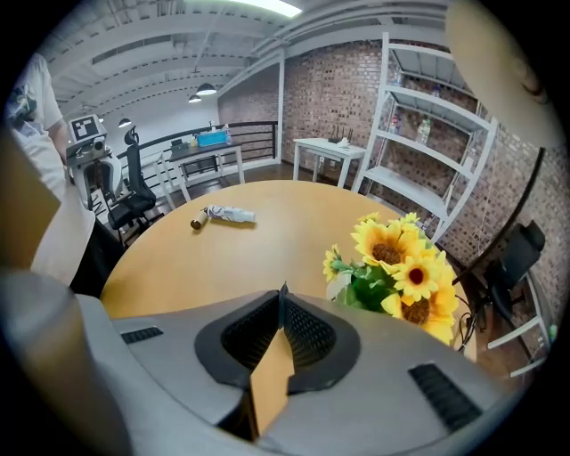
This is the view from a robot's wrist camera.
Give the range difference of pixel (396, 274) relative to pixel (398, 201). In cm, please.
-144 cm
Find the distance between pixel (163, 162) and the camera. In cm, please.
178 cm
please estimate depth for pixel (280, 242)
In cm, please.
32 cm
